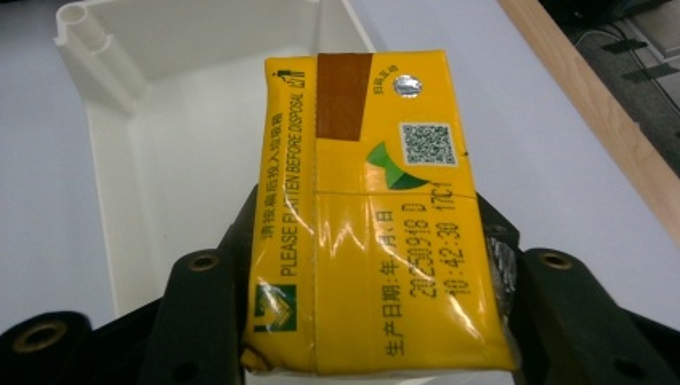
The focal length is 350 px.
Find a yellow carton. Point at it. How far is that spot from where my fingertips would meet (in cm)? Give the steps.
Where the fingertips would meet: pixel (366, 212), depth: about 11.2 cm
Yellow carton: pixel (371, 300), depth: about 6.7 cm
Forward = object depth - fingertip depth = 6.7 - 11.2 = -4.5 cm
Right of the fingertips: about -0.3 cm
Down from the fingertips: about 1.4 cm
Total distance = sqrt(forward^2 + right^2 + down^2) = sqrt((-4.5)^2 + (-0.3)^2 + 1.4^2) = 4.7 cm
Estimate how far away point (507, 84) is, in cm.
33.5
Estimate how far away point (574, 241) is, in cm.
27.6
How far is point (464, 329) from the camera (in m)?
0.07
